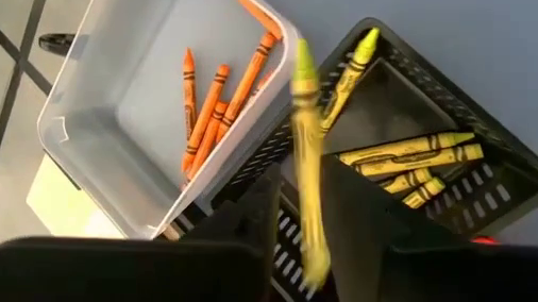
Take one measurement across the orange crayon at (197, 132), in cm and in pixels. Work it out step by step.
Real span ≈ 9.2 cm
Endpoints: (182, 171), (225, 65)
Apparent span = √((225 - 182)² + (171 - 65)²) = 114 px
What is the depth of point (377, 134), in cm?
22.0
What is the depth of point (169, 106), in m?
0.285
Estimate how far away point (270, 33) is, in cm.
23.2
